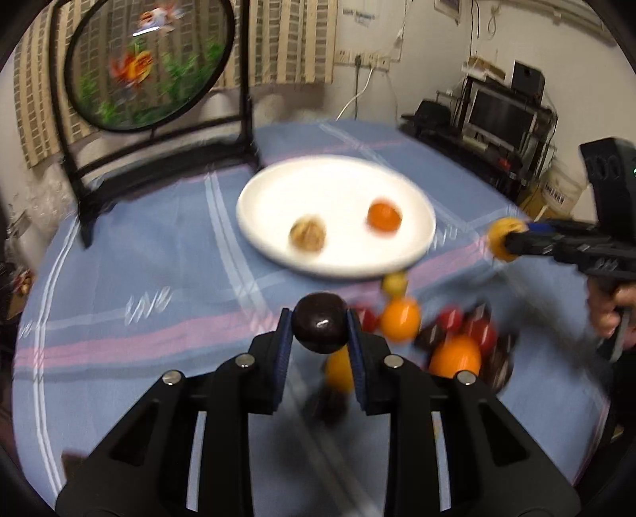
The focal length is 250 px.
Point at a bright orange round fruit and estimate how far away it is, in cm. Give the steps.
Location: (382, 218)
Opposite edges: (368, 210), (401, 222)
Size in pixels = √((401 − 368)² + (222 − 210)²) = 35 px
Real size ≈ 4.3 cm
Distance from the camera = focal length × real size ÷ size in pixels = 250 × 4.3 ÷ 35 = 30.7 cm
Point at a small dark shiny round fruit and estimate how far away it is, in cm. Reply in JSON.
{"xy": [318, 318], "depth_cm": 10.8}
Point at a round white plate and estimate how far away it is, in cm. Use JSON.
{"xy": [336, 189], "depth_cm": 36.9}
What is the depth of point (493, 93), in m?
0.936
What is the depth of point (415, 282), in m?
0.254
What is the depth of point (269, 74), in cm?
79.0
